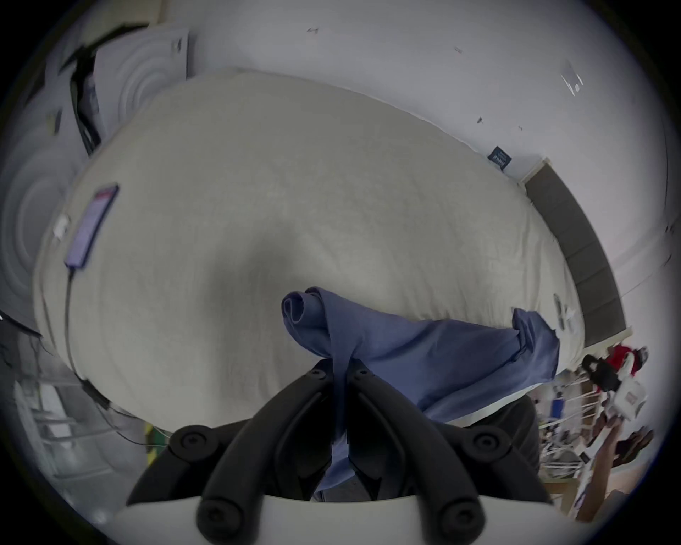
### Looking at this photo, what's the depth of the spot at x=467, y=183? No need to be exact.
Maybe 0.47 m.

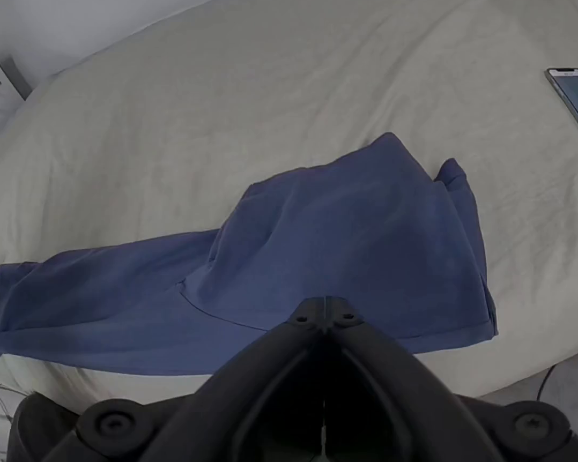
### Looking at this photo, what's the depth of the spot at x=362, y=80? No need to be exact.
Maybe 0.35 m.

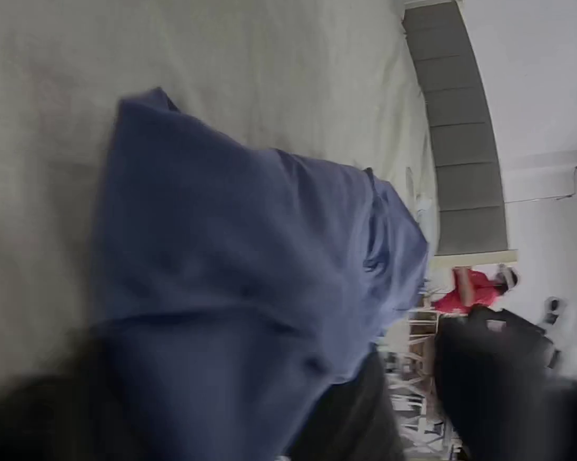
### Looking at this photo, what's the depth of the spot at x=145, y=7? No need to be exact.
Maybe 0.07 m.

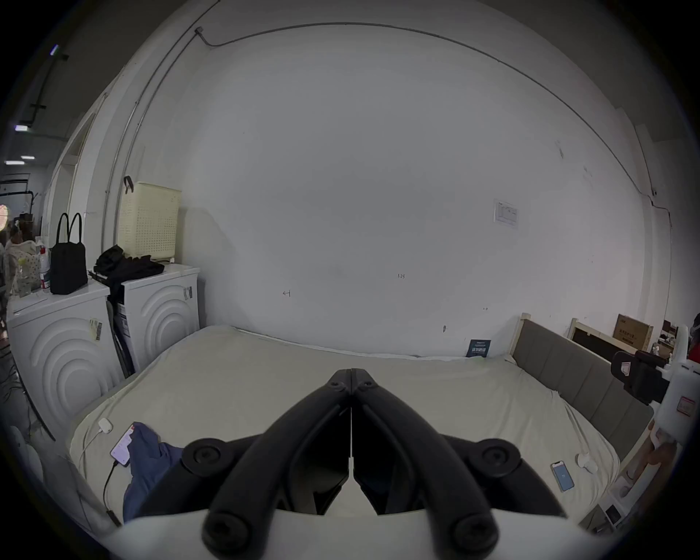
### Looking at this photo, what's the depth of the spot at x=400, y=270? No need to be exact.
Maybe 1.15 m.

